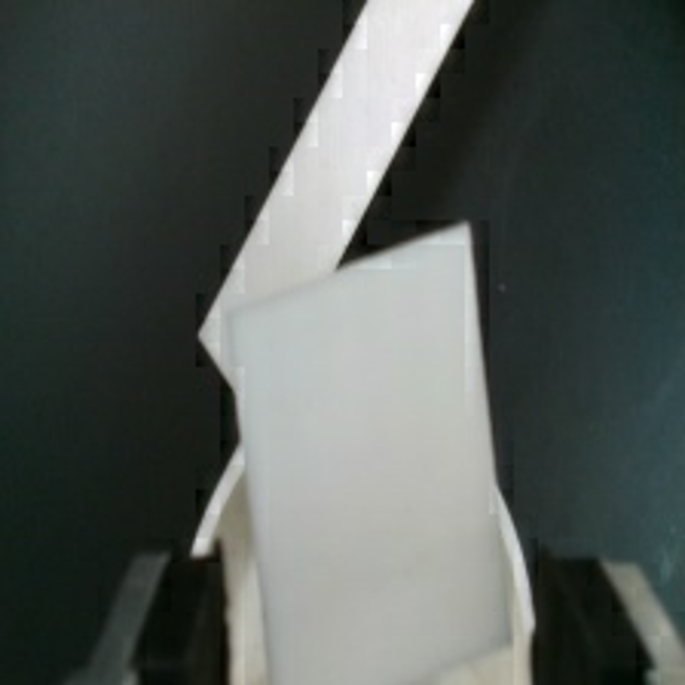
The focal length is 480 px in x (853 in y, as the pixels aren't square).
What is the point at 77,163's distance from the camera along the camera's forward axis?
15.6 centimetres

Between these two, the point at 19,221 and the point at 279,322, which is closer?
the point at 279,322

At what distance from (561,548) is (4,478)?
18.6 centimetres

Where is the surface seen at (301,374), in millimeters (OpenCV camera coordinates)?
(-9, 4, 94)

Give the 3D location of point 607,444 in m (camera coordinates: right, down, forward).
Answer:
(0.088, 0.021, 0.165)

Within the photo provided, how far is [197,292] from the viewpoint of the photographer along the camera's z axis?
0.519ft

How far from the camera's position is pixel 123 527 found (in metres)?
0.160

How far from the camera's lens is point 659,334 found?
16.4cm

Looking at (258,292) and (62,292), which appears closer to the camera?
(258,292)

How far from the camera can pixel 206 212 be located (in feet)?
0.516

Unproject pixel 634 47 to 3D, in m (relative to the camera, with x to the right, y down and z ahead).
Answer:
(0.095, -0.054, 0.161)

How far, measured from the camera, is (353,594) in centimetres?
9.5

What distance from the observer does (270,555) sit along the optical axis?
0.095 metres

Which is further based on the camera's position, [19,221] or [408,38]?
[19,221]

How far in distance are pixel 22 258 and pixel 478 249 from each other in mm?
148

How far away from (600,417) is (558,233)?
0.038 meters

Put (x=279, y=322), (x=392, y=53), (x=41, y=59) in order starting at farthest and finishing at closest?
(x=41, y=59) > (x=392, y=53) > (x=279, y=322)

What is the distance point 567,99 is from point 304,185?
9.3 centimetres

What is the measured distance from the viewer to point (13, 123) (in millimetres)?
154

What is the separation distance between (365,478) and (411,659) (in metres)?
0.022

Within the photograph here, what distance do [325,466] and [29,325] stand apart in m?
0.118

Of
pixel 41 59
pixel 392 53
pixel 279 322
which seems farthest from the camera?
pixel 41 59

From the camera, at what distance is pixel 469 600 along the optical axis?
9.7 cm
